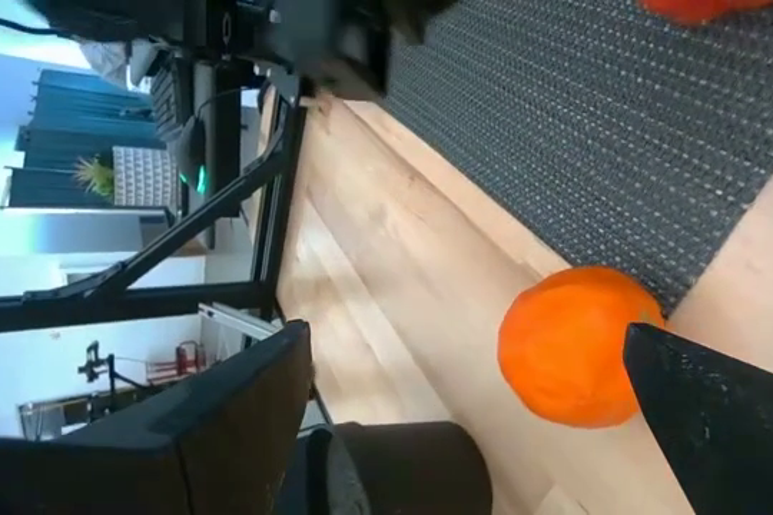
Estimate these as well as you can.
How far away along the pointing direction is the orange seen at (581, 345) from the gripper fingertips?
About 6 centimeters.
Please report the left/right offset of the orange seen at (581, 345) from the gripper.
5 centimeters right.
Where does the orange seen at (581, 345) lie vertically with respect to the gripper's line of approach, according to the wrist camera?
4 centimeters down.
